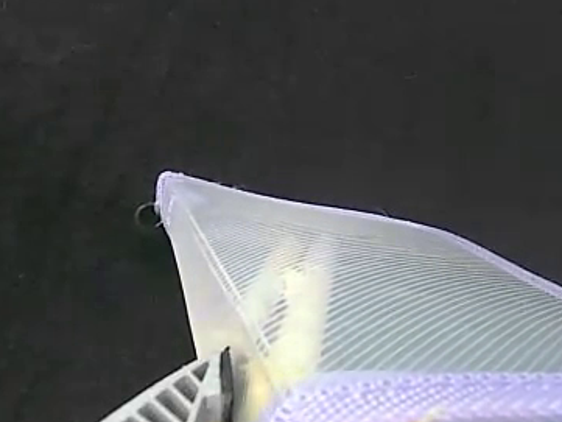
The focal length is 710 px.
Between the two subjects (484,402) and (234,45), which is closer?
(484,402)

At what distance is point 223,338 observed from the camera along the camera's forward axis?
0.163 meters

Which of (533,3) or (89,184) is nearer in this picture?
(89,184)

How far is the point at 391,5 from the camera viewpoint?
365mm

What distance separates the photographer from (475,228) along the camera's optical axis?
0.336 meters

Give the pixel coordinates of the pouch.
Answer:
(477, 324)

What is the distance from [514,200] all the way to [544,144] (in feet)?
0.125

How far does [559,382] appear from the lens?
11.1 centimetres

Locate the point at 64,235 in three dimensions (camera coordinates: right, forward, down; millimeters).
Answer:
(-87, 290, 10)

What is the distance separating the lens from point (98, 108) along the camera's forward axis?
311 millimetres

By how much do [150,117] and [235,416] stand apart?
0.686 ft

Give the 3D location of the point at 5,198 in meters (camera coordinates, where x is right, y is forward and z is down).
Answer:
(-0.110, 0.289, -0.005)

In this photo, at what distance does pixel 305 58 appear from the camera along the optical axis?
34.4 cm

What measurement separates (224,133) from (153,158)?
34mm

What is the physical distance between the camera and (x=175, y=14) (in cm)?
33.4

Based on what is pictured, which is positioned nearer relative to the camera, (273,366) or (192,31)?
(273,366)

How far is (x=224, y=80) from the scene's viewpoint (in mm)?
330
